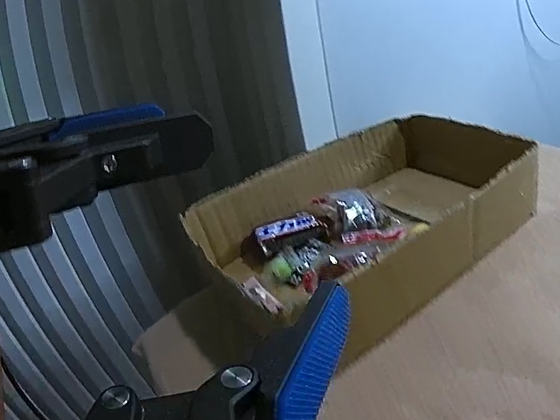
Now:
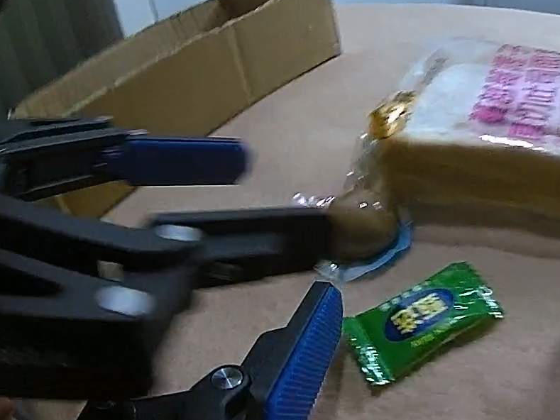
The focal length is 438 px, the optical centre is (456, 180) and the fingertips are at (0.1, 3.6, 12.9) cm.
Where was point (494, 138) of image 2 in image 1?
out of view
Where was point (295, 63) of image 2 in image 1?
[506, 227]
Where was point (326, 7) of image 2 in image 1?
[534, 173]
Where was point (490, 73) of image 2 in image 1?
out of view
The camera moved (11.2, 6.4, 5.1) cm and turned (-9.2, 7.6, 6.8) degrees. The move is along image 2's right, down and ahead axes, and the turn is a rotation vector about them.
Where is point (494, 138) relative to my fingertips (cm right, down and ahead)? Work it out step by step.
Same point in image 1: out of view, so can't triangulate
Depth by eye ≈ 14.8 cm
Right of the camera = (x - centre x) × depth / focal length = (494 - 456) × 14.8 / 438 = 1.3 cm
Down from the camera = (y - centre y) × depth / focal length = (138 - 180) × 14.8 / 438 = -1.4 cm
From the fingertips = (right, down, depth) - fingertips = (1.3, -1.4, 14.8) - (0.1, 3.6, 12.9) = (1.2, -5.0, 1.9) cm
Would closing now pinch that exact spot? no
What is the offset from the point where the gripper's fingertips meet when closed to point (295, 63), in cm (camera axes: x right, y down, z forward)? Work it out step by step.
Same point in image 1: (506, 227)
Lens distortion: too large to triangulate
Depth by eye ≈ 29.7 cm
Right of the camera ≈ -11.7 cm
Down from the camera ≈ -8.6 cm
From the fingertips = (right, down, depth) - fingertips = (-11.7, -8.6, 29.7) - (0.1, 3.6, 12.9) = (-11.8, -12.2, 16.8) cm
Would closing now pinch that exact spot? no
